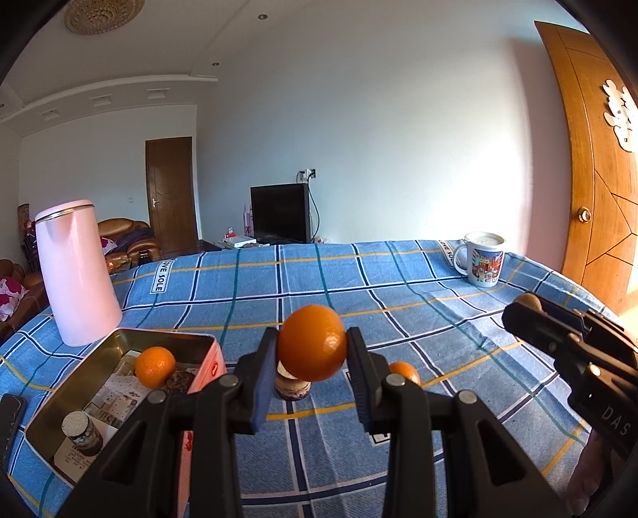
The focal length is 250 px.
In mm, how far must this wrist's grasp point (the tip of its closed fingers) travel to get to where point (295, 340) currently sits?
26

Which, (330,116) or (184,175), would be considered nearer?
(330,116)

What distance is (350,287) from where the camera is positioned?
0.426 metres

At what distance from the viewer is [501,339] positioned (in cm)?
24.4

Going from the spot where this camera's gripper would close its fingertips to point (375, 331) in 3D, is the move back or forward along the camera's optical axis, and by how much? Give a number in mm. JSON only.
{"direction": "forward", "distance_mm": 173}

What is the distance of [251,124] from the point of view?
2191mm

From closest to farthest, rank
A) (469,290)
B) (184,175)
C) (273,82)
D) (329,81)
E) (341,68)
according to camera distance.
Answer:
(469,290), (341,68), (329,81), (273,82), (184,175)

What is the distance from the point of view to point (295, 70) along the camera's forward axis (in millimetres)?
1535

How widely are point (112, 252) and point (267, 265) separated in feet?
10.561

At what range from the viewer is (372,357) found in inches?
3.68

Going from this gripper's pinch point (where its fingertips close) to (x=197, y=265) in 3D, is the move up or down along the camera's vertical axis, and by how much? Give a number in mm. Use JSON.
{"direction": "up", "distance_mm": 48}

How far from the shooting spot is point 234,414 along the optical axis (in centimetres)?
6.5

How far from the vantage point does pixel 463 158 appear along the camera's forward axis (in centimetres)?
94.7

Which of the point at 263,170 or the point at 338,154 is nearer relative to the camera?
the point at 338,154

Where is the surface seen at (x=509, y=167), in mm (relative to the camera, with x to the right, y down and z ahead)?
(926, -491, 781)

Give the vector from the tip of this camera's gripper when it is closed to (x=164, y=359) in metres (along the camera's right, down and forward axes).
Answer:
(-0.143, 0.050, 0.064)

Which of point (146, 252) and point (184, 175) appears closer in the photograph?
point (146, 252)

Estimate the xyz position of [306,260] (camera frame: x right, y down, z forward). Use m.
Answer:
(-0.011, -0.023, 0.460)

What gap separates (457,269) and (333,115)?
1471 mm

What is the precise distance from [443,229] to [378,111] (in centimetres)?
79.8

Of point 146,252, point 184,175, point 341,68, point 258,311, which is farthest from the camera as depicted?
point 184,175

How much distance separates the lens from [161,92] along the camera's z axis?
244.4 cm

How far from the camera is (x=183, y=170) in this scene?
362.4 cm

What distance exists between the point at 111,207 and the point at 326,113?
3596mm

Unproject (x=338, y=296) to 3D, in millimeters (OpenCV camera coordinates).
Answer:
(44, 39, 404)

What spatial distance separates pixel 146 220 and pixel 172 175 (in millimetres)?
887

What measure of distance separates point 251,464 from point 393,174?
56.60 inches
